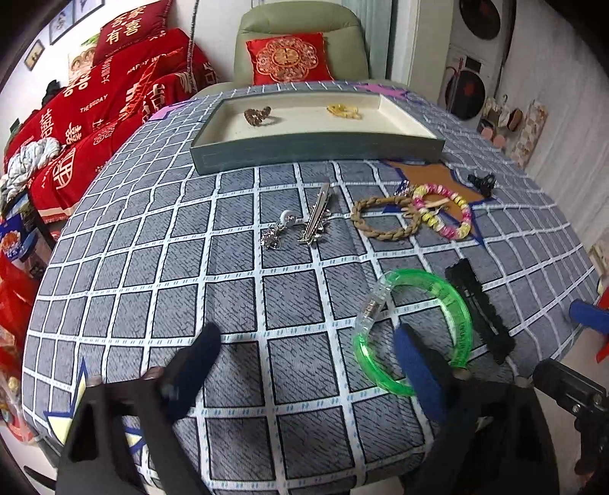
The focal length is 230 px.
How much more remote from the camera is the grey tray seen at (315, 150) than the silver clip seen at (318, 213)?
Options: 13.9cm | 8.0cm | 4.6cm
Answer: 4.6cm
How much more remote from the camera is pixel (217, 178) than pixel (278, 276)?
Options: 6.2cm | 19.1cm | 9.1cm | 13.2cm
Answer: 6.2cm
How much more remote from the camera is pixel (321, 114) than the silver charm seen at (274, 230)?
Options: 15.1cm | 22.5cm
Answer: 15.1cm
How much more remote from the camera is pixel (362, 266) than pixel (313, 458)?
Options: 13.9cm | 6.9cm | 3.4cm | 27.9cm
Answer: 6.9cm
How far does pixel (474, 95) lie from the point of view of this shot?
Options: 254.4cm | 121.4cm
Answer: 121.4cm
